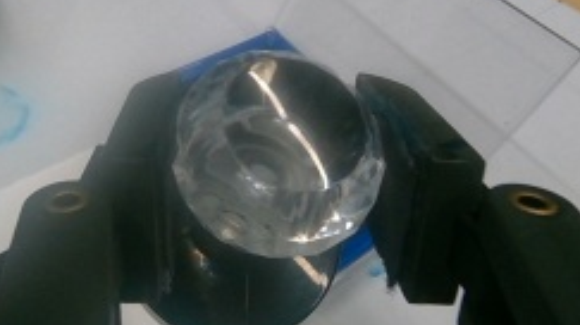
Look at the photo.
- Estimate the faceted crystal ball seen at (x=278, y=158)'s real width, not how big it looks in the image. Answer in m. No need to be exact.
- 0.03 meters
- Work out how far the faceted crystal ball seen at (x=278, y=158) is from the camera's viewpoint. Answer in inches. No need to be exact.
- 3 inches
